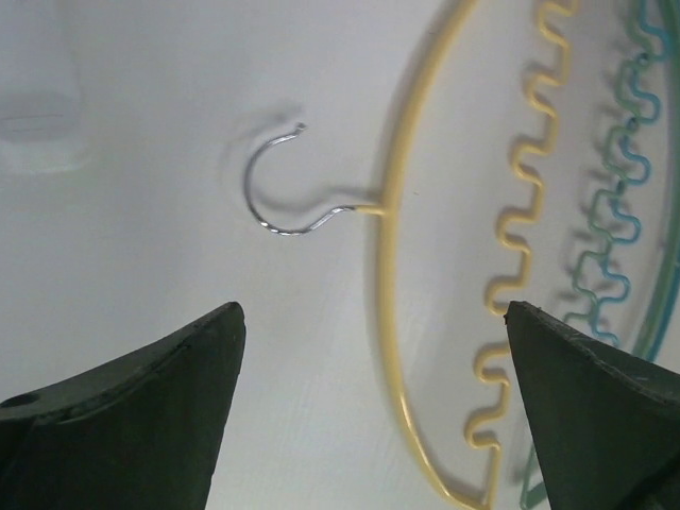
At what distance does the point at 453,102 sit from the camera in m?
0.27

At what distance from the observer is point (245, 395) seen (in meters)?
0.24

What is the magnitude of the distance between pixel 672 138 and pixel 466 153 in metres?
0.22

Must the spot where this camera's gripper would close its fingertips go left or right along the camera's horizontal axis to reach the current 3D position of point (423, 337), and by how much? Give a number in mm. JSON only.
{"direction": "right", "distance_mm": 41}

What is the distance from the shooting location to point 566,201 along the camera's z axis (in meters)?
0.32

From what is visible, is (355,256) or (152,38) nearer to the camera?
(152,38)

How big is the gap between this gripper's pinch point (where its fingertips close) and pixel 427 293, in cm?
13.7

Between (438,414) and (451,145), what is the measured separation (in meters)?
0.17

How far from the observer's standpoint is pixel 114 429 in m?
0.08

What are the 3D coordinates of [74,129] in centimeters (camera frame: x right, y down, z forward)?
(-9.6, -4.6, 17.4)

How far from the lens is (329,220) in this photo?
0.25 m

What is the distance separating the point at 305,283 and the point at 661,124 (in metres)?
0.33

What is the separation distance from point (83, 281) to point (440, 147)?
0.645ft

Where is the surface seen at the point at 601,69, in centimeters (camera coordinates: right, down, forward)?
(19.1, -13.6, 31.6)

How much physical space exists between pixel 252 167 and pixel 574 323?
0.27 meters

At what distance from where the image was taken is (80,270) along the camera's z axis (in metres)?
0.20

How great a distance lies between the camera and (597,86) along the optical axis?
0.32 meters

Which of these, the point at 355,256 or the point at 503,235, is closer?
the point at 355,256

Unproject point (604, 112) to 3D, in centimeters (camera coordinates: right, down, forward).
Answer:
(19.7, -10.7, 32.2)

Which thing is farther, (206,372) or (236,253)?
(236,253)

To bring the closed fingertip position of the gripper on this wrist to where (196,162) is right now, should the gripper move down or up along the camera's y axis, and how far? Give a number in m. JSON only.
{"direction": "up", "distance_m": 0.061}

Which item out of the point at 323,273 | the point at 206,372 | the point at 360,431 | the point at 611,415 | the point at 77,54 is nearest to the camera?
the point at 611,415

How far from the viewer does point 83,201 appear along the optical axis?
201 millimetres

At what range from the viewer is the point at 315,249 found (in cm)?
24.6

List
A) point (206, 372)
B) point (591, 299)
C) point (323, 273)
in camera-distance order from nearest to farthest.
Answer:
point (206, 372)
point (323, 273)
point (591, 299)

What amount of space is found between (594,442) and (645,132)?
0.35 meters

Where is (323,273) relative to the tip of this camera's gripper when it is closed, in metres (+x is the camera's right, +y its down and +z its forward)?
(-0.020, -0.008, 0.101)
